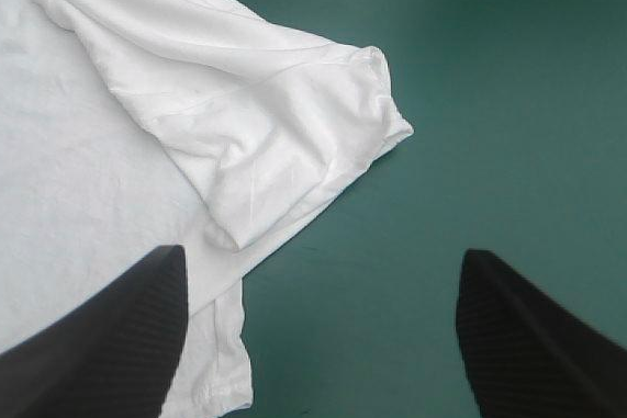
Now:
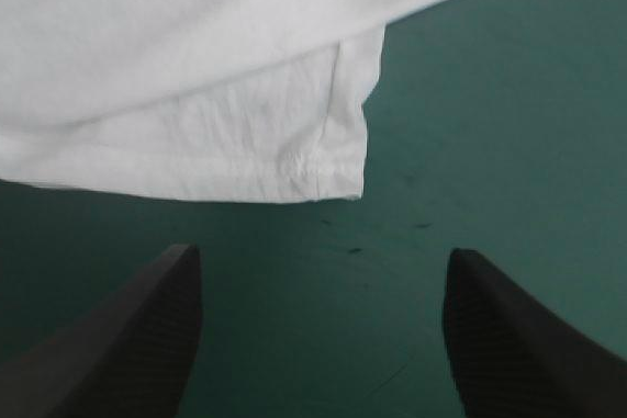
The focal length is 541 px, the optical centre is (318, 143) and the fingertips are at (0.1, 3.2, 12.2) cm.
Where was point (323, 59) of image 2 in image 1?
[206, 314]
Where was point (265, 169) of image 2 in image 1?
[184, 404]
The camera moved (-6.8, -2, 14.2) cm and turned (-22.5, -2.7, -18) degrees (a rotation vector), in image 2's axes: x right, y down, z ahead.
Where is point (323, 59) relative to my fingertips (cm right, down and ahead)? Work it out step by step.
In image 1: (206, 314)
Lens distortion: small
Without the rotation = (206, 314) rotated by (22.5, 2.7, 18) degrees = (223, 62)
Shift in x = 223 - 323 = -100 px
Pixels from centre = 223 - 318 = -95 px
Depth = (focal length × move right - pixels from centre × move ahead) / shift = (541 × (-6.8) - (-95) × 14.2) / (-100) = (-3678.8 - (-1349)) / (-100) = -2329.8 / (-100) = 23.3 cm
Right of the camera = (x - centre x) × depth / focal length = (323 - 318) × 23.3 / 541 = 0.2 cm
Down from the camera = (y - centre y) × depth / focal length = (59 - 143) × 23.3 / 541 = -3.6 cm
From the fingertips = (right, down, depth) - fingertips = (0.2, -3.6, 23.3) - (0.1, 3.2, 12.2) = (0.1, -6.8, 11.1) cm
Between the fingers? no
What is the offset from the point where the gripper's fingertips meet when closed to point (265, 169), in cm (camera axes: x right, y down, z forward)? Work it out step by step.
In image 1: (184, 404)
Lens distortion: small
Without the rotation = (184, 404) rotated by (22.5, 2.7, 18) degrees = (185, 132)
Shift in x = 185 - 265 = -80 px
Pixels from centre = 185 - 318 = -133 px
Depth = (focal length × move right - pixels from centre × move ahead) / shift = (541 × (-6.8) - (-133) × 14.2) / (-80) = (-3678.8 - (-1888.6)) / (-80) = -1790.2 / (-80) = 22.4 cm
Right of the camera = (x - centre x) × depth / focal length = (265 - 318) × 22.4 / 541 = -2.2 cm
Down from the camera = (y - centre y) × depth / focal length = (169 - 143) × 22.4 / 541 = 1.1 cm
From the fingertips = (right, down, depth) - fingertips = (-2.2, 1.1, 22.4) - (0.1, 3.2, 12.2) = (-2.3, -2.1, 10.2) cm
Between the fingers? no
